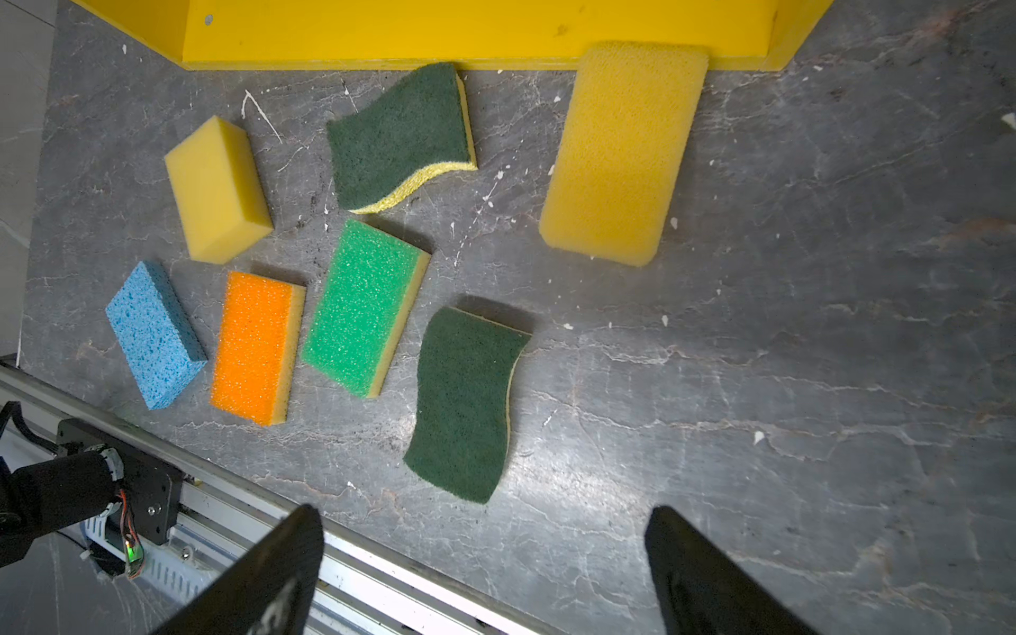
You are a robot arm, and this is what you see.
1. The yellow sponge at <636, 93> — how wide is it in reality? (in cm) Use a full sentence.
A grasp on the yellow sponge at <636, 93> requires a jaw opening of about 6.8 cm.
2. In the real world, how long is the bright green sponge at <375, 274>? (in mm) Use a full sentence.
Lengthwise, the bright green sponge at <375, 274> comes in at around 112 mm.
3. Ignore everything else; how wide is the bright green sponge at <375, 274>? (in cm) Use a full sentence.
From the image, the width of the bright green sponge at <375, 274> is estimated at 6.9 cm.
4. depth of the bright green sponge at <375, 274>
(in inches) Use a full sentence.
The distance from the camera to the bright green sponge at <375, 274> is 10.4 in.
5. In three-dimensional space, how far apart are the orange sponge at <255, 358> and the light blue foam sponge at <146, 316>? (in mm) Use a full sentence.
As the crow flies, the orange sponge at <255, 358> to the light blue foam sponge at <146, 316> is 158 mm.
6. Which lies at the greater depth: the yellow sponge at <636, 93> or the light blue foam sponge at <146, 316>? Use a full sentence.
Of the yellow sponge at <636, 93> and the light blue foam sponge at <146, 316>, the more distant from the viewpoint is the light blue foam sponge.
